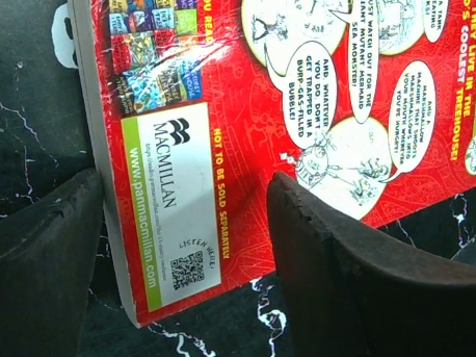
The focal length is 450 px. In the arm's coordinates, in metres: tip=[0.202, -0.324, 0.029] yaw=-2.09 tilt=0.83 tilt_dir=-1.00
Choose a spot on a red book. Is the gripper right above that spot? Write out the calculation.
Red book: at (293, 33)
Spot straight below the gripper: (182, 180)
Error right in the image ≈ 0.037 m
Error up in the image ≈ 0.049 m
Image right, in the arm's axes = (cos(yaw), sin(yaw)) = (cos(-2.09), sin(-2.09)) = (-0.496, -0.868)
Image up, in the arm's axes = (-sin(yaw), cos(yaw)) = (0.868, -0.496)
Move = error right · image right + error up · image up = 0.037 · (-0.496, -0.868) + 0.049 · (0.868, -0.496) = (0.024, -0.056) m
Goal = tip + move = (0.202, -0.324) + (0.024, -0.056) = (0.226, -0.380) m
Length of the move = √(0.024² + (-0.056)²) = 0.061 m
Lined up (within 0.02 m)? 0.061 ≥ 0.02, so no
